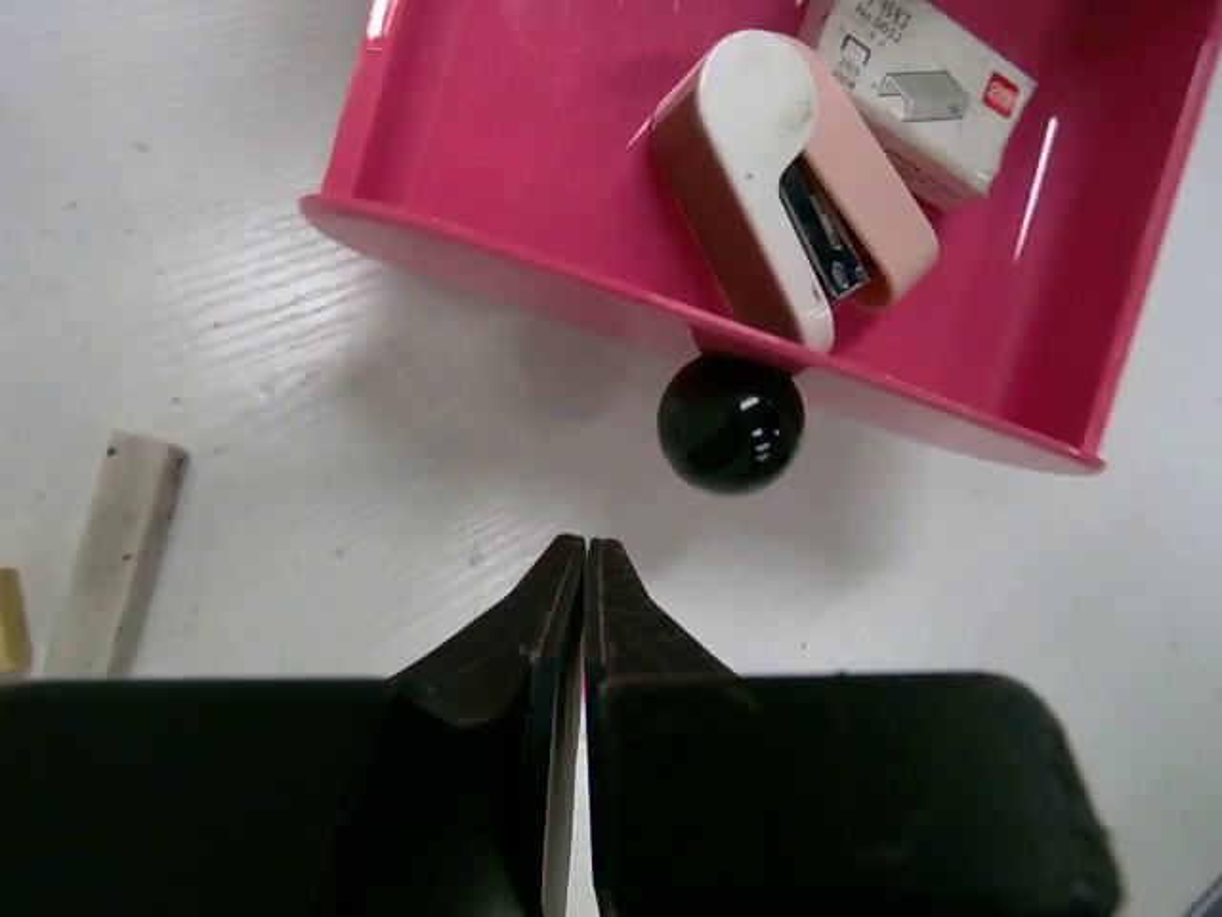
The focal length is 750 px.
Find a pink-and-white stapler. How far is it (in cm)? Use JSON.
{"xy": [785, 180], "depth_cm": 15.1}
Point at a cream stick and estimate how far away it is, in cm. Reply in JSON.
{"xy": [119, 553], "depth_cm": 15.6}
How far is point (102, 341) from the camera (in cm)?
17.5
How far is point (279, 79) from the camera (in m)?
0.193
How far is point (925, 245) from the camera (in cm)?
16.1
